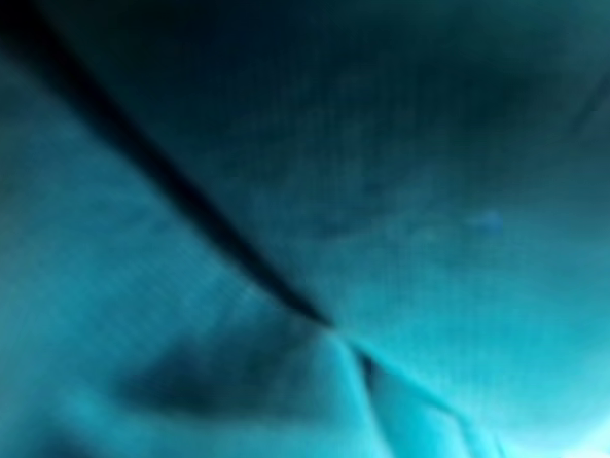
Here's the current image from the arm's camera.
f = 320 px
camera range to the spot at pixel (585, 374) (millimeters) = 91
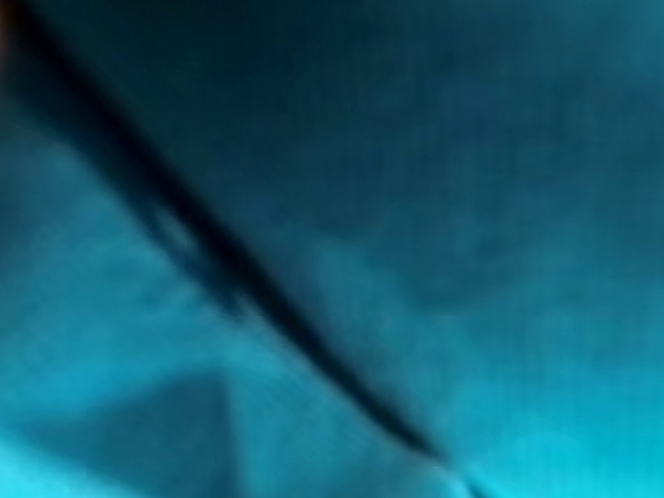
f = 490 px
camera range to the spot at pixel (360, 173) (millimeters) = 78
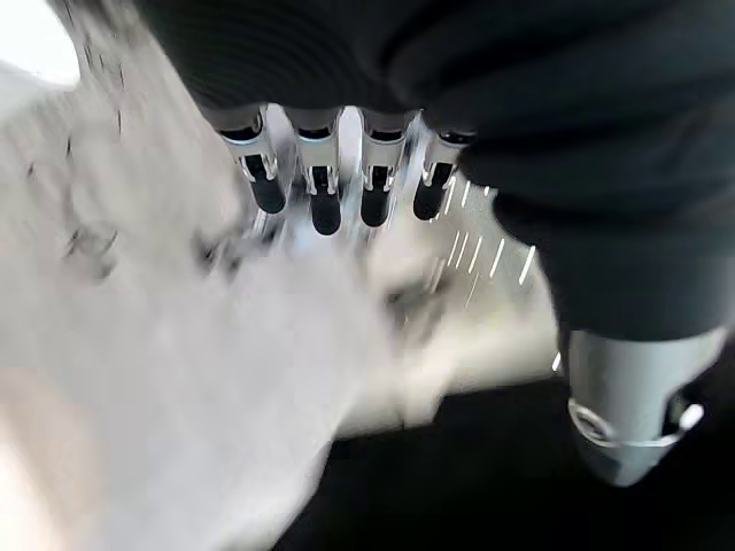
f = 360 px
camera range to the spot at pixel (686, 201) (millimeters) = 66
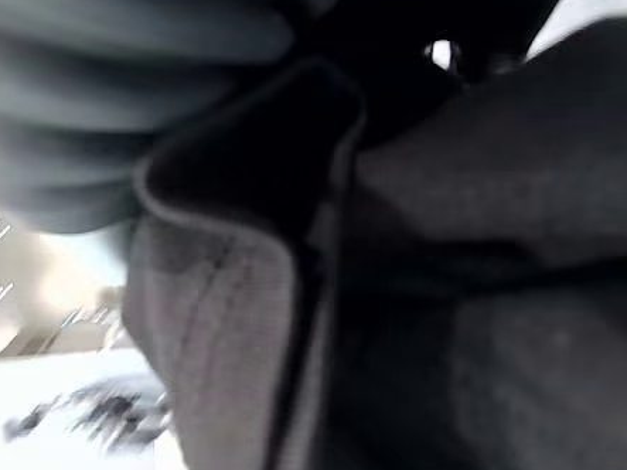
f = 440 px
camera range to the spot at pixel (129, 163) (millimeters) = 71
